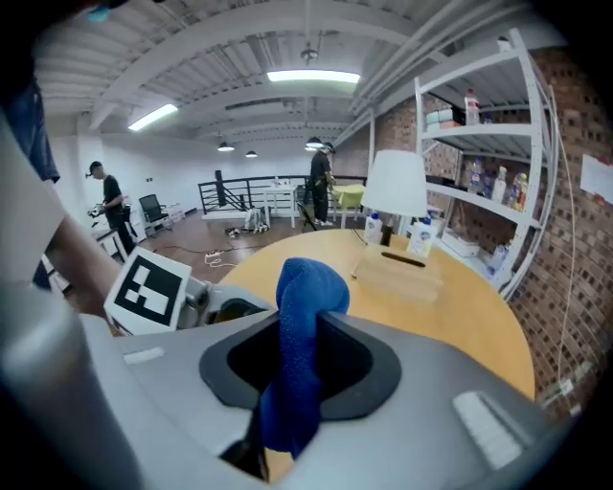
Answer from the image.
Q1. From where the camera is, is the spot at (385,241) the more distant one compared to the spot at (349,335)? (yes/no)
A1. yes

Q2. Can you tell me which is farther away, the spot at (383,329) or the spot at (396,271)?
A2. the spot at (396,271)

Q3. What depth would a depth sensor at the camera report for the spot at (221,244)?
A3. 86.8 inches

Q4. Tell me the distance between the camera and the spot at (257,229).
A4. 103.2 inches

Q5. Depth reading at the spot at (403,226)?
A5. 49.5 inches

